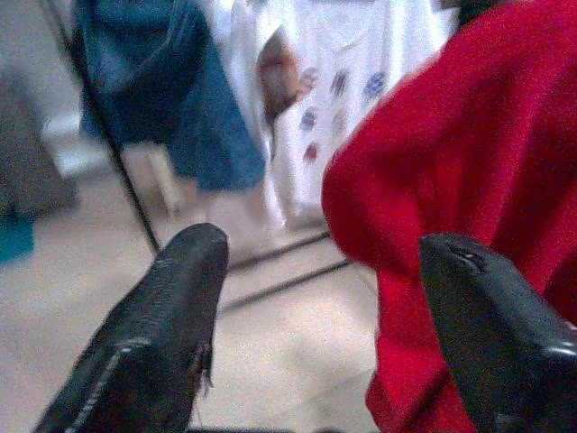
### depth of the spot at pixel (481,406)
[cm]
I'd estimate 7.0 cm.

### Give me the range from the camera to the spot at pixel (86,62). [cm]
Roughly 61.2 cm.

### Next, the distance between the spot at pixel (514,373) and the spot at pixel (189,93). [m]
~0.656 m

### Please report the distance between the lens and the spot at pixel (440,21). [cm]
Its depth is about 69.4 cm.

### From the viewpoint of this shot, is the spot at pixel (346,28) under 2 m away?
yes

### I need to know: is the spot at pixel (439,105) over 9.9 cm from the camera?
yes

